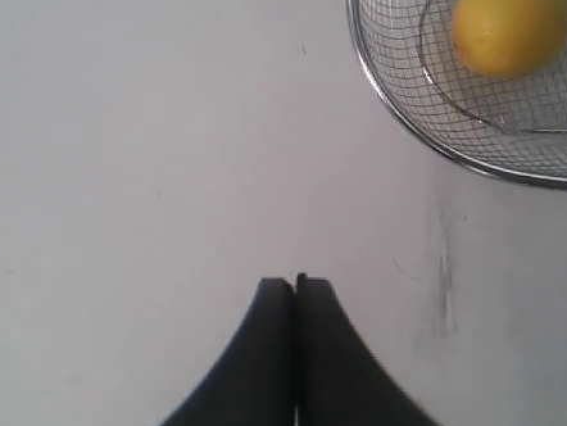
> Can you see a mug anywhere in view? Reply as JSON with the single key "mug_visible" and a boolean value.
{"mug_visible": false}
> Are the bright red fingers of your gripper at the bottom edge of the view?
The gripper is at the bottom edge, but it is black rather than red.
> Which lies at a shorter distance from the camera: the point at (517,143) or the yellow lemon at (512,23)? Reply in plain English.
The yellow lemon at (512,23), I think.
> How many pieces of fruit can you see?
Just one
> Distance of the point at (511,297) from the lens? Reply in plain English.
That's 36.0 cm.
